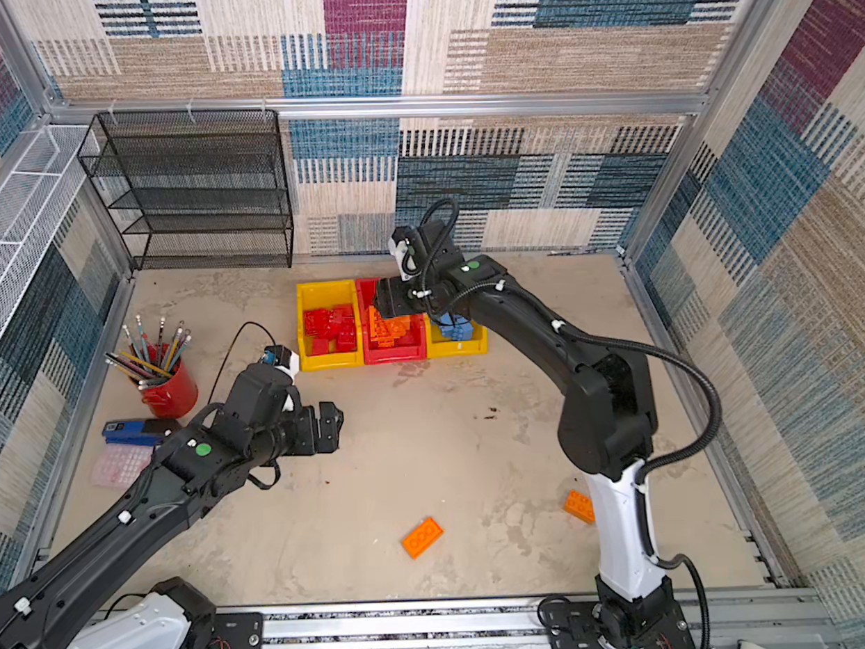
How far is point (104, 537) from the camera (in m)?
0.467
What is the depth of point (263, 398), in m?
0.590
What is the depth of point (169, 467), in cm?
52.9
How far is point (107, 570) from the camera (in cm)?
45.5
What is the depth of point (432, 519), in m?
0.853
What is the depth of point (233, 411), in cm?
58.8
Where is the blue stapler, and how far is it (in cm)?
(125, 433), 92.4 cm
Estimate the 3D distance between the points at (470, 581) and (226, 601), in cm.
37.0
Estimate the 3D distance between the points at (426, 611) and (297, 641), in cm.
19.3
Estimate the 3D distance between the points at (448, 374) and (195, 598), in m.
0.577
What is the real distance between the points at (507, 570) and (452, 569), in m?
0.084
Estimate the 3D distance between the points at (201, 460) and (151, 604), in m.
0.231
